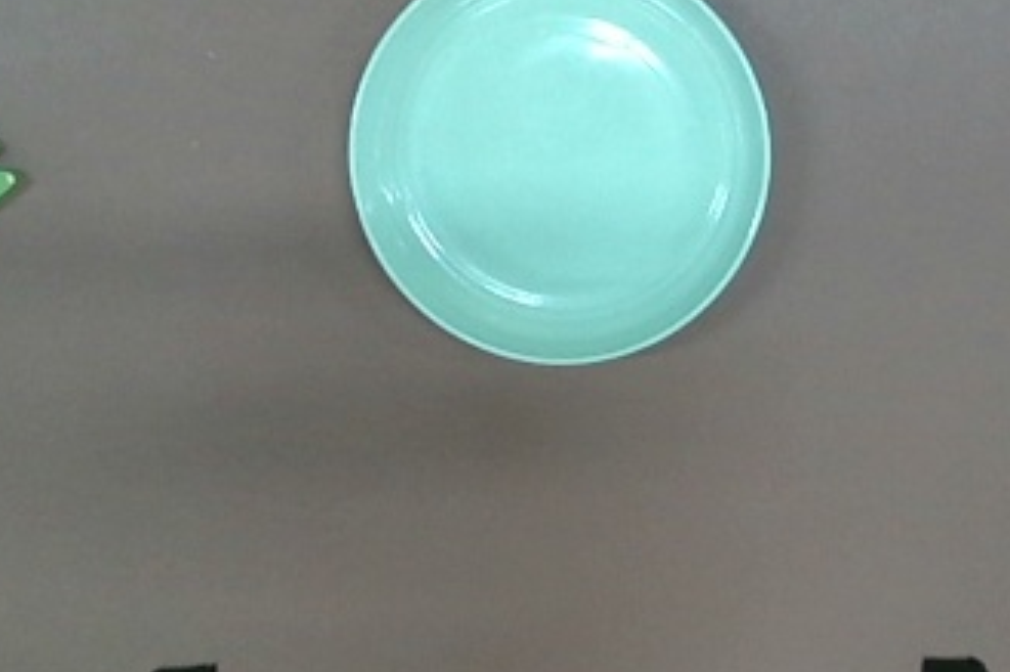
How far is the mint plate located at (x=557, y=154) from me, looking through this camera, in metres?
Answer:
0.581
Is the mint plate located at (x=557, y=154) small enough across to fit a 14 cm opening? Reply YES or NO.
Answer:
NO
